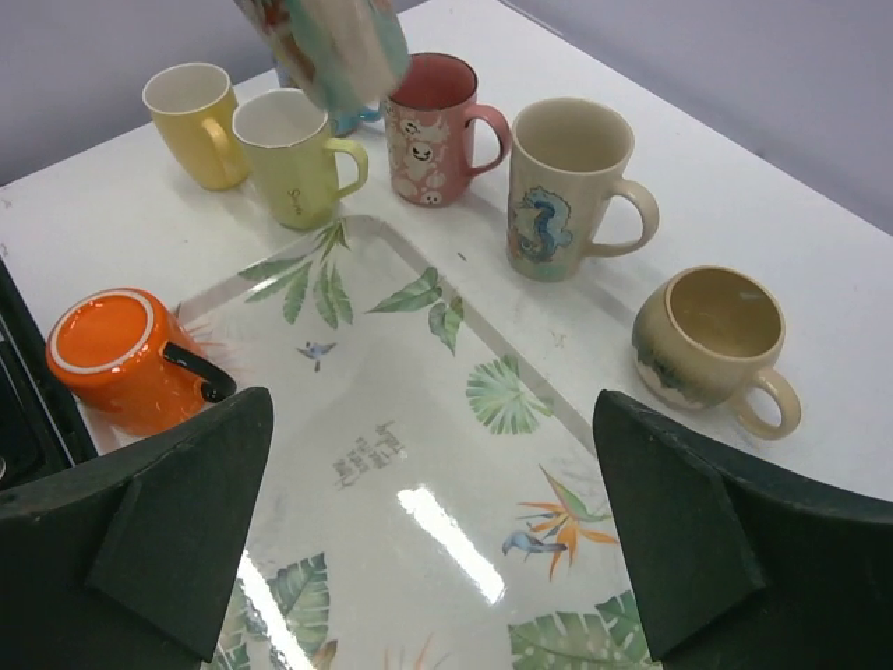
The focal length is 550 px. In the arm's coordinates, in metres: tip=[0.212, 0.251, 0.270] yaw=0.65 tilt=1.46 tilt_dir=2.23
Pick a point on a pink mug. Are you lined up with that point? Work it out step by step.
Pink mug: at (433, 112)
Where the gripper would land if it went straight down: (442, 581)
Gap right in the picture ≈ -0.009 m
Gap up in the picture ≈ 0.353 m
Picture right, in the arm's axes = (cos(yaw), sin(yaw)) = (cos(0.65), sin(0.65)) = (0.796, 0.605)
Picture up, in the arm's axes = (-sin(yaw), cos(yaw)) = (-0.605, 0.796)
Move = gap right * picture right + gap up * picture up = -0.009 * (0.796, 0.605) + 0.353 * (-0.605, 0.796) = (-0.221, 0.276) m
Goal = tip + move = (0.212, 0.251) + (-0.221, 0.276) = (-0.009, 0.527) m
Distance to move = sqrt((-0.221)^2 + 0.276^2) = 0.354 m
Lined up (within 0.02 m)? 0.354 >= 0.02, so no
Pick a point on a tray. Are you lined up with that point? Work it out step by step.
Tray: at (433, 529)
Where the gripper would land if it went straight down: (442, 581)
Gap right in the picture ≈ -0.006 m
Gap up in the picture ≈ 0.035 m
Picture right, in the arm's axes = (cos(yaw), sin(yaw)) = (cos(0.65), sin(0.65)) = (0.796, 0.605)
Picture up, in the arm's axes = (-sin(yaw), cos(yaw)) = (-0.605, 0.796)
Move = gap right * picture right + gap up * picture up = -0.006 * (0.796, 0.605) + 0.035 * (-0.605, 0.796) = (-0.026, 0.024) m
Goal = tip + move = (0.212, 0.251) + (-0.026, 0.024) = (0.186, 0.275) m
Distance to move = sqrt((-0.026)^2 + 0.024^2) = 0.035 m
Lined up (within 0.02 m)? 0.035 >= 0.02, so no
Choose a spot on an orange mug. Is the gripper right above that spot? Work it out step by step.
Orange mug: at (119, 349)
Where the gripper would land if it went straight down: (442, 581)
Gap right in the picture ≈ -0.221 m
Gap up in the picture ≈ 0.132 m
Picture right, in the arm's axes = (cos(yaw), sin(yaw)) = (cos(0.65), sin(0.65)) = (0.796, 0.605)
Picture up, in the arm's axes = (-sin(yaw), cos(yaw)) = (-0.605, 0.796)
Move = gap right * picture right + gap up * picture up = -0.221 * (0.796, 0.605) + 0.132 * (-0.605, 0.796) = (-0.256, -0.029) m
Goal = tip + move = (0.212, 0.251) + (-0.256, -0.029) = (-0.044, 0.222) m
Distance to move = sqrt((-0.256)^2 + (-0.029)^2) = 0.258 m
Lined up (within 0.02 m)? 0.258 >= 0.02, so no
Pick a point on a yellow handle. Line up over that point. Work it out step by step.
Yellow handle: at (332, 145)
Where the gripper would land if it went straight down: (442, 581)
Gap right in the picture ≈ -0.095 m
Gap up in the picture ≈ 0.331 m
Picture right, in the arm's axes = (cos(yaw), sin(yaw)) = (cos(0.65), sin(0.65)) = (0.796, 0.605)
Picture up, in the arm's axes = (-sin(yaw), cos(yaw)) = (-0.605, 0.796)
Move = gap right * picture right + gap up * picture up = -0.095 * (0.796, 0.605) + 0.331 * (-0.605, 0.796) = (-0.276, 0.206) m
Goal = tip + move = (0.212, 0.251) + (-0.276, 0.206) = (-0.064, 0.457) m
Distance to move = sqrt((-0.276)^2 + 0.206^2) = 0.344 m
Already lined up (within 0.02 m)? 0.344 >= 0.02, so no
